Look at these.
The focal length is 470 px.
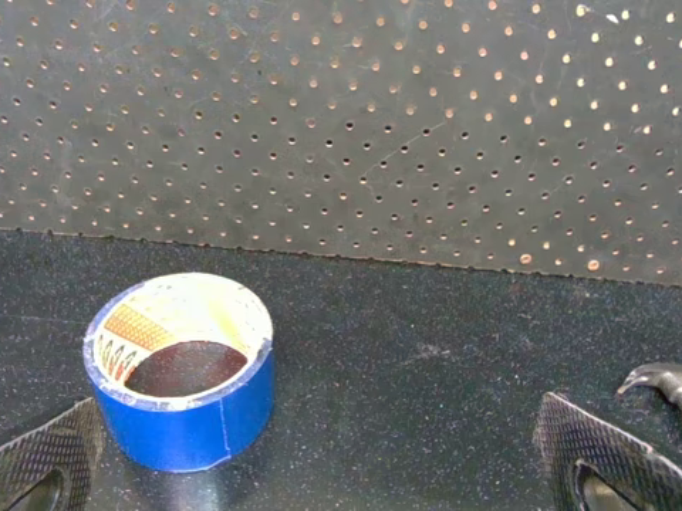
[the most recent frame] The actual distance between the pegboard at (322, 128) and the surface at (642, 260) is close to 0.26 metres.
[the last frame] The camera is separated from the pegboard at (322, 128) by 0.31 metres.
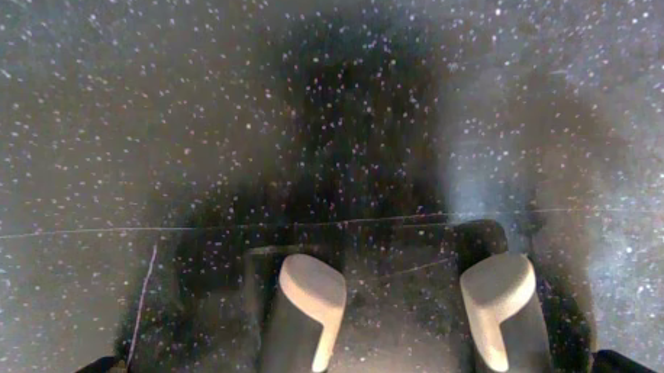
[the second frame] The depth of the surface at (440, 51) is 0.08 metres.
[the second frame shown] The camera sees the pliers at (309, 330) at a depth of 0.07 metres.
